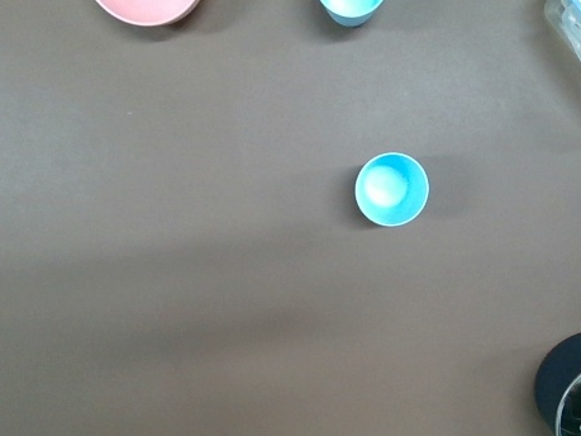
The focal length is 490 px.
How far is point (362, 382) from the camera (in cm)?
65.7
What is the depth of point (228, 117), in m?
0.581
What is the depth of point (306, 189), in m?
0.602
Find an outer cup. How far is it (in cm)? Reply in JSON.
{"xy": [393, 188], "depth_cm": 57.7}
